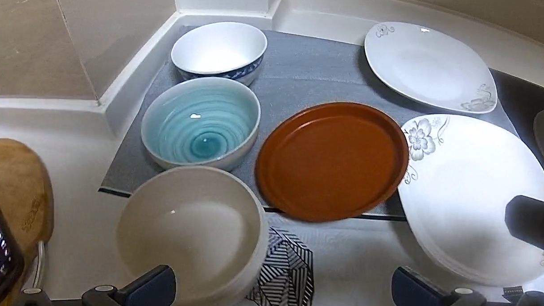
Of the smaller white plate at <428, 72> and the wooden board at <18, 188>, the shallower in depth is the wooden board.
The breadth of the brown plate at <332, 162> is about 15.1 centimeters.
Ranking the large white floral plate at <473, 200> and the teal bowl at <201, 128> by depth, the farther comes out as the teal bowl.
